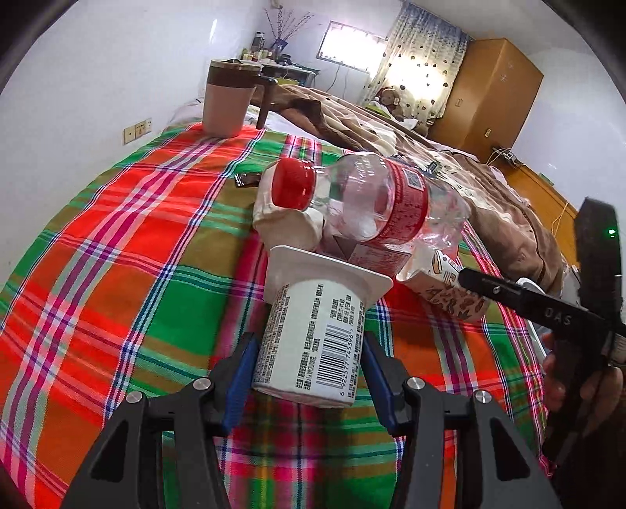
**Question:** Is the white barcoded yogurt cup at pixel x=313, y=337 nearer to the camera than the brown mug at pixel x=229, y=102, or the other way round?
A) the brown mug
B) the white barcoded yogurt cup
**Answer:** B

**Question:** Say which is more distant from the camera: the spot at x=352, y=100 or the spot at x=140, y=259.
A) the spot at x=352, y=100
B) the spot at x=140, y=259
**Answer:** A

**Question:** If you measured straight from the white barcoded yogurt cup at pixel x=313, y=337 to the brown mug at pixel x=229, y=102 with a ruler, what would you get?
A) 70.9 cm
B) 10.0 cm
C) 36.9 cm
D) 19.2 cm
**Answer:** C

